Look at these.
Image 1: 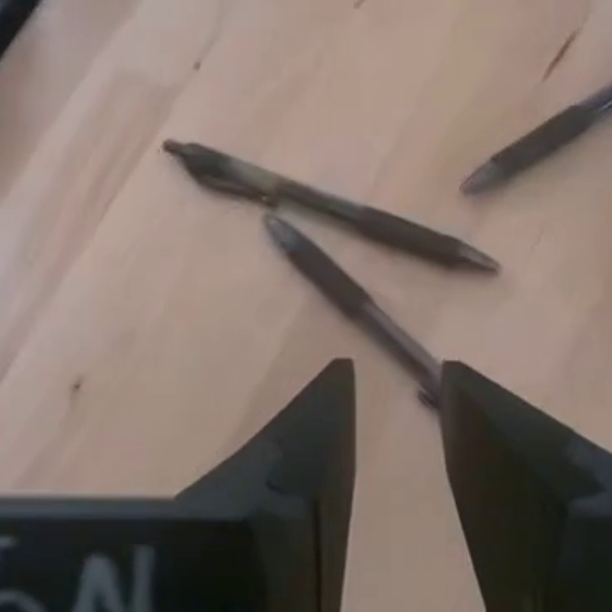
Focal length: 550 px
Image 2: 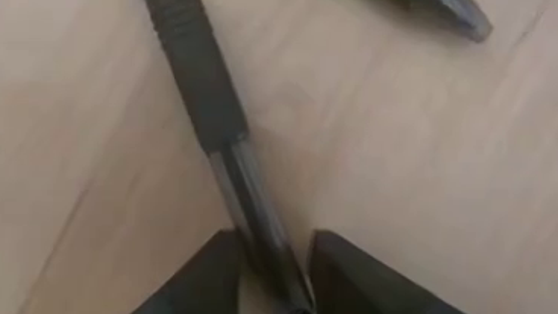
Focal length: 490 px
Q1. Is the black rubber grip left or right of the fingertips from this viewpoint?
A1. left

